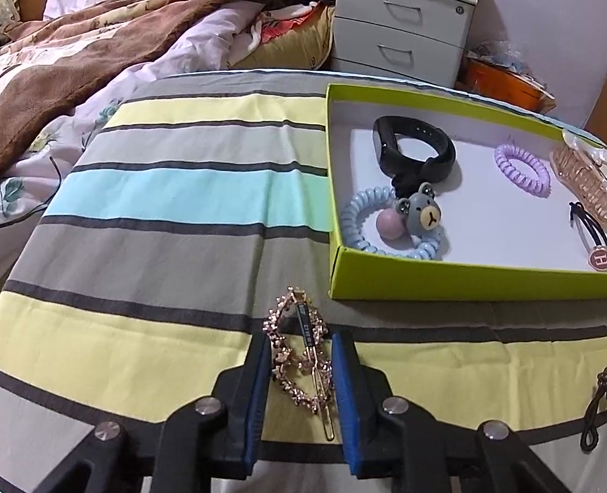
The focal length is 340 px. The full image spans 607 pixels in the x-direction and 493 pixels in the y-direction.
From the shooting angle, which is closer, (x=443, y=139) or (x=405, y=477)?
(x=405, y=477)

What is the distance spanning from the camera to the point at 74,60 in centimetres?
52.5

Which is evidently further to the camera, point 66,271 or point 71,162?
point 71,162

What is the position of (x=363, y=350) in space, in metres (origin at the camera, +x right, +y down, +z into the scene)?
(0.025, 0.043, 0.131)

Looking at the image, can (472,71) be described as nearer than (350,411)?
No

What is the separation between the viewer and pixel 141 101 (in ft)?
0.87

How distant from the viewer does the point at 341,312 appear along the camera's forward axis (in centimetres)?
14.1

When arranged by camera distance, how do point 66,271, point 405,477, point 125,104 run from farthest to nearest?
point 125,104
point 66,271
point 405,477

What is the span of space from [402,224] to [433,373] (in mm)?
71

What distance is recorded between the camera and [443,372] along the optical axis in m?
0.13

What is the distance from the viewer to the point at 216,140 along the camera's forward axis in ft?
0.72

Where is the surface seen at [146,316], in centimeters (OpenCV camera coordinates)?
(-7.0, 3.1, 13.5)

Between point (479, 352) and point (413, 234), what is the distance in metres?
0.07

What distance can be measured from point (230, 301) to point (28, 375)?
0.11 metres

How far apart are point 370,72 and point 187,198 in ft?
3.03

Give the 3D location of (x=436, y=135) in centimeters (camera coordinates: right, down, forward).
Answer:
(9.4, -7.9, 21.5)

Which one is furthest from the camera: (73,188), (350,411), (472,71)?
(472,71)

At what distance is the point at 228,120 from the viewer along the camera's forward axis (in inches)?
9.31

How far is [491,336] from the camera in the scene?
136 mm

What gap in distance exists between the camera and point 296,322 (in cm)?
13.8

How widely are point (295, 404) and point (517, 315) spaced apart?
0.12 metres

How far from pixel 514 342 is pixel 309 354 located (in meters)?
0.10

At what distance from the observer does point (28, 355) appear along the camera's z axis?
0.378 ft
